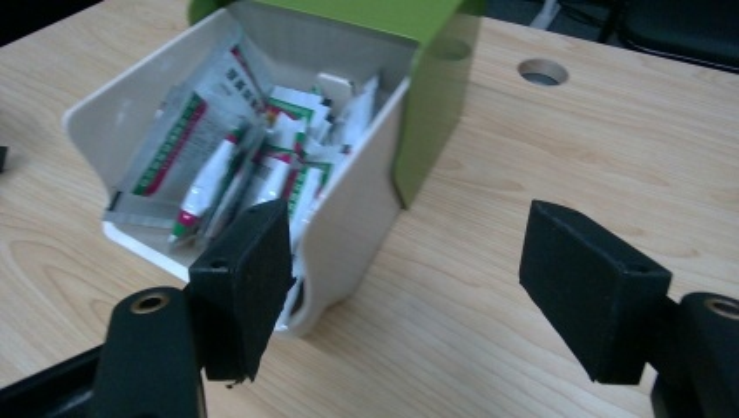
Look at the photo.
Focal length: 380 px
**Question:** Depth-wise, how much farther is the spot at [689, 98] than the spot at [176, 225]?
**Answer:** 15.5 centimetres

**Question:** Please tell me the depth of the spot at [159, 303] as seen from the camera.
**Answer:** 6.6 centimetres

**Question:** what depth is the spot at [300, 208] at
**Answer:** 17.9 centimetres

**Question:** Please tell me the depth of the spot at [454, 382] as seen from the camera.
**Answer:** 20.5 centimetres

